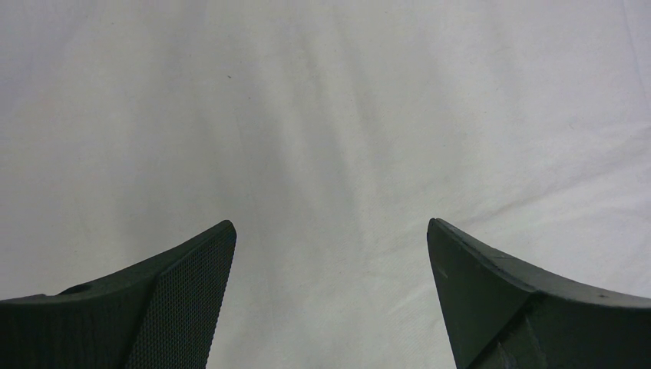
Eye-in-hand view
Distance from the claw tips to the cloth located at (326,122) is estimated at 128 mm.
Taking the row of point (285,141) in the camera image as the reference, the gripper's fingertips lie below it.
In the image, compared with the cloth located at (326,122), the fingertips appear lower.
